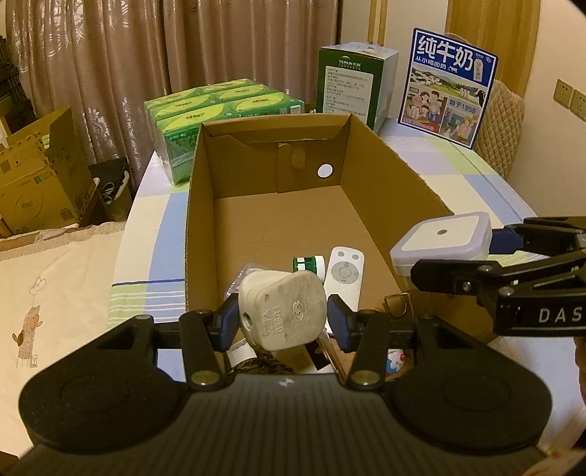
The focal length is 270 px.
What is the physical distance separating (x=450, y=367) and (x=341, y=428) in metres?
0.035

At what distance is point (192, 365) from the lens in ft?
0.212

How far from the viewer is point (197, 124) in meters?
0.391

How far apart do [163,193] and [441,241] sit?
41.4 centimetres

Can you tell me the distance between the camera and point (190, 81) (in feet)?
3.860

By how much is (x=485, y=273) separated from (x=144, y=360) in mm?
139

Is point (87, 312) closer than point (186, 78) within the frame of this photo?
Yes

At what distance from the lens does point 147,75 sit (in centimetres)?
112.1

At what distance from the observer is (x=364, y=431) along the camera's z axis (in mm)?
42

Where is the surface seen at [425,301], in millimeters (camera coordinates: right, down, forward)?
(142, 70, 248)

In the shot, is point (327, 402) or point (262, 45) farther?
point (262, 45)

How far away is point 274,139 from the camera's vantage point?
35.7 centimetres

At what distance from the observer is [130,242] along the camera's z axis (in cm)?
34.6

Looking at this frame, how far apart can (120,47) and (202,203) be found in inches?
53.00

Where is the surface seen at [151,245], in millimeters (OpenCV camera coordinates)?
(-185, 17, 344)

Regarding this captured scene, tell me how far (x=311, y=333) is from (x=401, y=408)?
0.098 m

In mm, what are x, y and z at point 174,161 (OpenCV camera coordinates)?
(-179, -115, 403)

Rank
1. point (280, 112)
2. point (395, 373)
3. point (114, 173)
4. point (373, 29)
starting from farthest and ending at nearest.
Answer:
point (114, 173), point (373, 29), point (280, 112), point (395, 373)

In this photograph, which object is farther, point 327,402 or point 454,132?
point 454,132

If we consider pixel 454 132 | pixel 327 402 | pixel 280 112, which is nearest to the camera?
pixel 327 402

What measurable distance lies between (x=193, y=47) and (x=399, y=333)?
4.735 feet

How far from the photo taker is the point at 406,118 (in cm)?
64.5

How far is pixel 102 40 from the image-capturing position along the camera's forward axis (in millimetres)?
886
